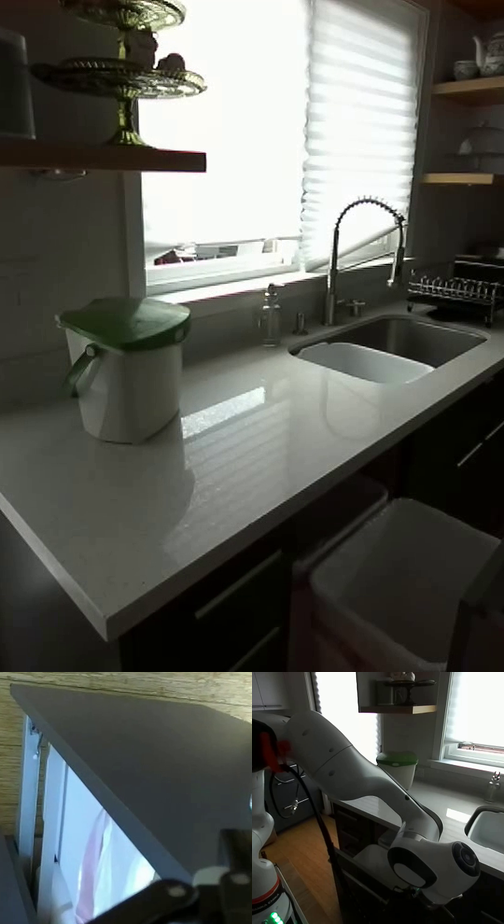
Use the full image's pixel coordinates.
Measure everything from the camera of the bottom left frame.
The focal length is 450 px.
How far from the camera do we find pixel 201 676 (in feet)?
3.49

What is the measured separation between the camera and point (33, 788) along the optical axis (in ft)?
2.78

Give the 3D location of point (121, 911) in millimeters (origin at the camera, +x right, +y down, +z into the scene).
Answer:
(-1, 28, 111)

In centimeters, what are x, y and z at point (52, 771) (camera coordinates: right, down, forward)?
(-12.1, -4.4, 75.8)

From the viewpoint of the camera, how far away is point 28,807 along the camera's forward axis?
0.85 meters

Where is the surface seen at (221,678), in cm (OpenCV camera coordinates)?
(23.1, -28.7, 108.1)

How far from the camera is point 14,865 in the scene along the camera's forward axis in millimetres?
822

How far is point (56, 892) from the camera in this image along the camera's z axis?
74.1 cm

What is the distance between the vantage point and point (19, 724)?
97.3cm

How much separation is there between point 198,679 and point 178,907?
3.309 feet

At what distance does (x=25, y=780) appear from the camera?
84.3 cm

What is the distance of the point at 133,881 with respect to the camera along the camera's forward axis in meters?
0.37

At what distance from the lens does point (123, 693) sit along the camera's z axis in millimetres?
1020
